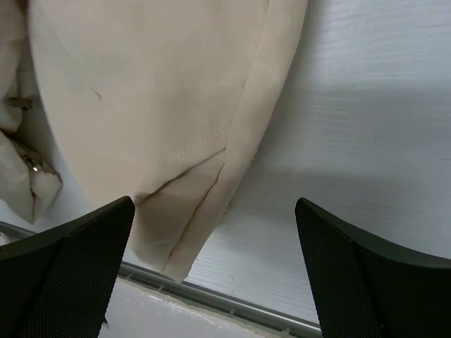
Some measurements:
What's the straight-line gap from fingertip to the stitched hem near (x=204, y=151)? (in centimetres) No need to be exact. Approx. 3 centimetres
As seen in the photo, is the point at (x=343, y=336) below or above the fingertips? Below
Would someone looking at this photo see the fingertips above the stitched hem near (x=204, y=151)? No
